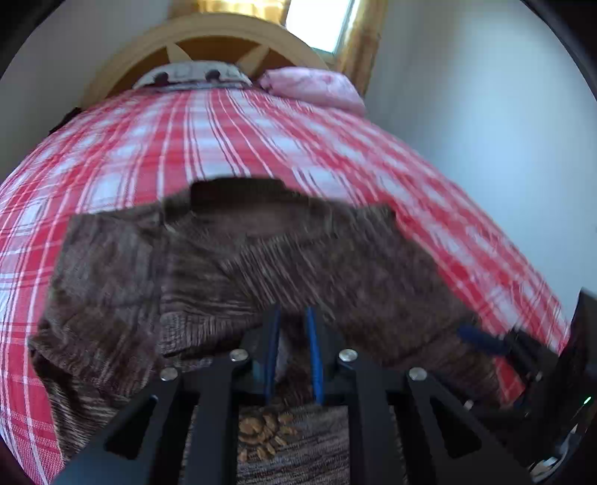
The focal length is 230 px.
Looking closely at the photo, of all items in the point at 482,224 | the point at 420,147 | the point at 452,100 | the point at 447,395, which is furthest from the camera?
the point at 420,147

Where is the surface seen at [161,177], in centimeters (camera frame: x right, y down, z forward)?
(-17.9, -10.6, 26.2)

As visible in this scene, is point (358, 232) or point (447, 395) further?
point (358, 232)

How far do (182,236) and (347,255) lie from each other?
0.534 ft

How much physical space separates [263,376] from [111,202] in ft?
0.919

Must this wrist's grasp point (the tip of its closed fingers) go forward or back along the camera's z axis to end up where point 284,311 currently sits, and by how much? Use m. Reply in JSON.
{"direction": "forward", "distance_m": 0.043}

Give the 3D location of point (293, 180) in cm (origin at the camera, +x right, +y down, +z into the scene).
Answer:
(0.3, -11.0, 32.8)

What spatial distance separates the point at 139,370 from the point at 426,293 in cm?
26.2

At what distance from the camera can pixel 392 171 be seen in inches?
18.90

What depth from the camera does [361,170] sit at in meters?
0.418

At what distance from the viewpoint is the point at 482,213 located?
52.1cm

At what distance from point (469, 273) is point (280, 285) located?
0.282m

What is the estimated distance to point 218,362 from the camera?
0.071 m

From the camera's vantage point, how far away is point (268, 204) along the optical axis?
265 millimetres

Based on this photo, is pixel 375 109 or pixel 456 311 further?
pixel 375 109

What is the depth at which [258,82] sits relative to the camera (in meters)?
1.062

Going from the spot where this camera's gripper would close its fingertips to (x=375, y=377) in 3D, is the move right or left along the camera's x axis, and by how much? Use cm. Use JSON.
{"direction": "right", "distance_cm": 2.8}

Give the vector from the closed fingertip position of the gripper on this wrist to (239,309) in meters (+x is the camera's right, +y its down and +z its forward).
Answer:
(-0.039, 0.007, 0.034)

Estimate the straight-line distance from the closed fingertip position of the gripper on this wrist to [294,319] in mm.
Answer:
43

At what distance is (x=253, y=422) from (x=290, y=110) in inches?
34.35

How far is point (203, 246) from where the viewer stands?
19.8 cm

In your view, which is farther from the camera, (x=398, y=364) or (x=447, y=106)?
(x=447, y=106)

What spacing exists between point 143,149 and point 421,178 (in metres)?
0.654

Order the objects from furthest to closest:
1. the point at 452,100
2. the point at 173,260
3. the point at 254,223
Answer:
the point at 452,100 → the point at 254,223 → the point at 173,260

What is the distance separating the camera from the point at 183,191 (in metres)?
0.208

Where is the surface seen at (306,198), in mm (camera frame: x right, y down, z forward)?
(17, -67, 266)

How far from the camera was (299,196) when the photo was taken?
0.873ft
